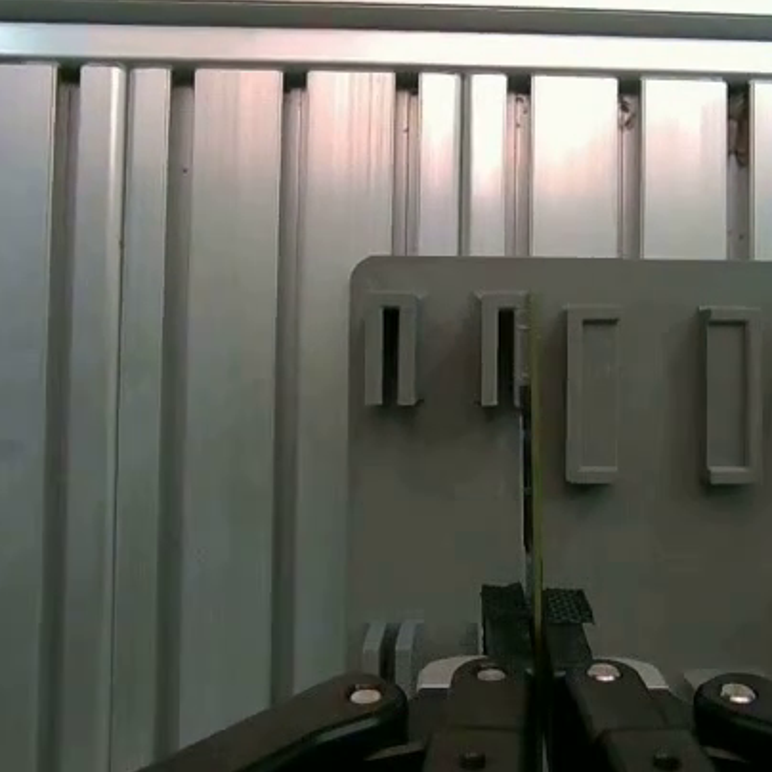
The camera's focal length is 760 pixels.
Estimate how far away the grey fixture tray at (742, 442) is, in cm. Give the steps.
True span ≈ 13.9 cm
Edge pixels: (671, 671), (678, 262)
Apparent span = sqrt((678 - 671)^2 + (671 - 262)^2) = 409 px
Depth = focal length * true span / apparent span = 760 * 13.9 / 409 = 25.8 cm
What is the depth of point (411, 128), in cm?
27.6
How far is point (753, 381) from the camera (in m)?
0.248
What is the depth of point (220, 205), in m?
0.265
